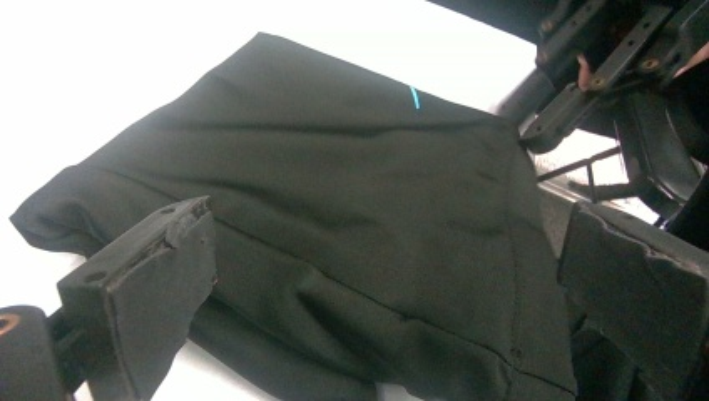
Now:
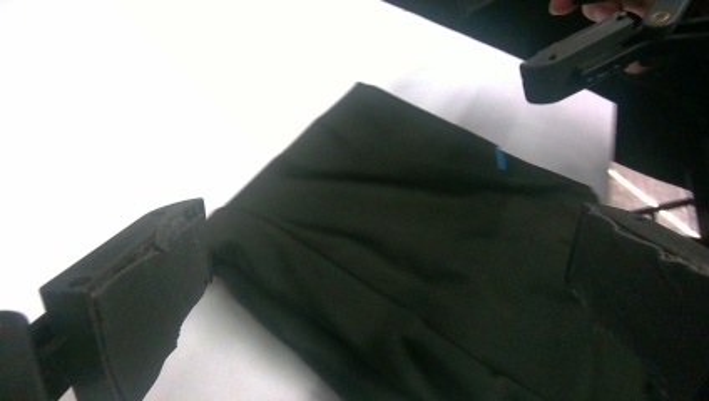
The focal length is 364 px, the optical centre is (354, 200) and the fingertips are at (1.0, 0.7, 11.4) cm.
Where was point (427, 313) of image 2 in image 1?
[324, 261]
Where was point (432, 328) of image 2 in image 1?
[331, 277]
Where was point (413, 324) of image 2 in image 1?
[308, 275]
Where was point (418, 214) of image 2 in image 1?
[323, 160]
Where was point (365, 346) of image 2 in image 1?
[250, 304]
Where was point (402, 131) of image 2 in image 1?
[307, 78]
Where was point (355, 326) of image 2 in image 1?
[237, 284]
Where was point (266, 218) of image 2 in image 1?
[128, 175]
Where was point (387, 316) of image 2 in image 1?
[276, 269]
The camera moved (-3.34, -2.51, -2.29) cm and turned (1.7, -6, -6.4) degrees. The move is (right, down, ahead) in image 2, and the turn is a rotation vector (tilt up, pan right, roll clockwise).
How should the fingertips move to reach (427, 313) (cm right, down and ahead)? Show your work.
Match in image 1: (324, 261)
Lens distortion: small
With the camera's turn undone = (324, 261) rotated by (-1.7, 6, 6.4) degrees = (355, 270)
Parallax in x = 355 − 427 = -72 px
Pixels from centre = 355 − 354 = 1 px
Depth = (focal length × move right − pixels from centre × move ahead) / parallax = (364 × (-3.34) − 1 × (-2.29)) / (-72) = (-1215.76 − (-2.29)) / (-72) = -1213.47 / (-72) = 16.9 cm
Right of the camera = (x − centre x) × depth / focal length = (427 − 354) × 16.9 / 364 = 3.4 cm
Down from the camera = (y − centre y) × depth / focal length = (313 − 200) × 16.9 / 364 = 5.2 cm
From the fingertips = (right, down, depth) − fingertips = (3.4, 5.2, 16.9) − (1.0, 0.7, 11.4) = (2.4, 4.5, 5.5) cm
Between the fingers? no
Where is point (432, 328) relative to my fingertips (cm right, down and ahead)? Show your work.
Match in image 1: (331, 277)
Lens distortion: small
With the camera's turn undone = (331, 277) rotated by (-1.7, 6, 6.4) degrees = (360, 287)
Parallax in x = 360 − 432 = -72 px
Pixels from centre = 360 − 354 = 6 px
Depth = (focal length × move right − pixels from centre × move ahead) / parallax = (364 × (-3.34) − 6 × (-2.29)) / (-72) = (-1215.76 − (-13.74)) / (-72) = -1202.02 / (-72) = 16.7 cm
Right of the camera = (x − centre x) × depth / focal length = (432 − 354) × 16.7 / 364 = 3.6 cm
Down from the camera = (y − centre y) × depth / focal length = (328 − 200) × 16.7 / 364 = 5.9 cm
From the fingertips = (right, down, depth) − fingertips = (3.6, 5.9, 16.7) − (1.0, 0.7, 11.4) = (2.6, 5.2, 5.3) cm
Between the fingers? no
